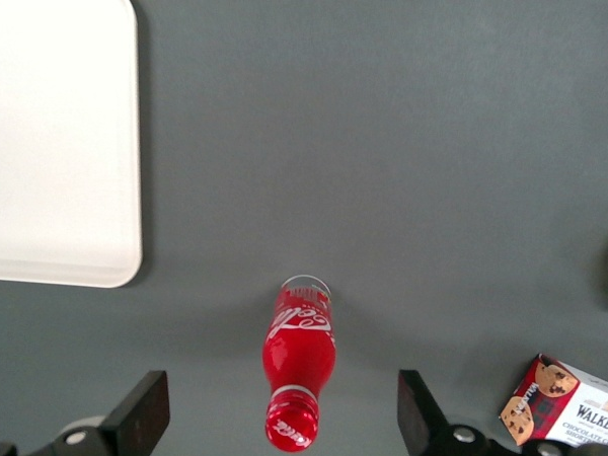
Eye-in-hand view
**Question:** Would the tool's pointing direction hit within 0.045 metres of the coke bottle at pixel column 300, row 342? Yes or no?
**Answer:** Yes.

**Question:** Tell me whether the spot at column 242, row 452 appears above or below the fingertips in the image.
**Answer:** The spot at column 242, row 452 appears below the fingertips in the image.

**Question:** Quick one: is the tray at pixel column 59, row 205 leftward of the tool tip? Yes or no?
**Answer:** Yes.

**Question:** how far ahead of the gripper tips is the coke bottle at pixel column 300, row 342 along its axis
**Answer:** Looks like 0.100 metres.

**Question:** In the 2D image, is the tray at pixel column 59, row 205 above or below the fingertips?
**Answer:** The tray at pixel column 59, row 205 appears above the fingertips in the 2D image.

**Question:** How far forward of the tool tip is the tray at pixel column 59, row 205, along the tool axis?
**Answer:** The tray at pixel column 59, row 205: 0.215 metres.

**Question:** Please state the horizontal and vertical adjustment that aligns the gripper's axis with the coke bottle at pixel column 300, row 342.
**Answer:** You'd move 0.007 metres to the right and 0.024 metres down.

